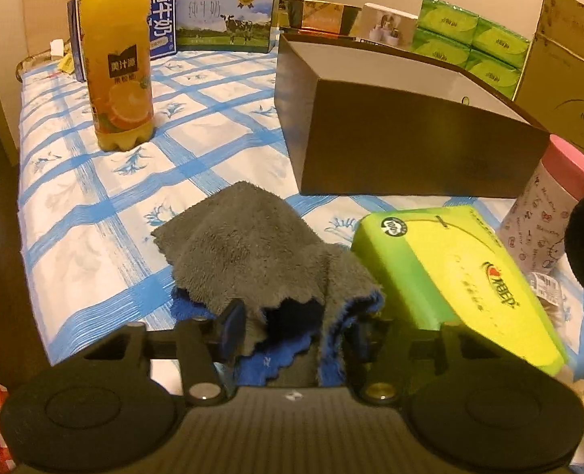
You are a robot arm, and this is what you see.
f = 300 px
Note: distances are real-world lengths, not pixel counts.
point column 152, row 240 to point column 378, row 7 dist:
70.3 cm
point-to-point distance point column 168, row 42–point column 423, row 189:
74.3 cm
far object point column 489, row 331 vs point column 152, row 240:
point column 152, row 240
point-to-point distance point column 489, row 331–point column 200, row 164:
30.4 cm
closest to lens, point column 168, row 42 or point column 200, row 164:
point column 200, row 164
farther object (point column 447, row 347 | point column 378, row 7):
point column 378, row 7
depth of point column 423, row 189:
31.2 cm
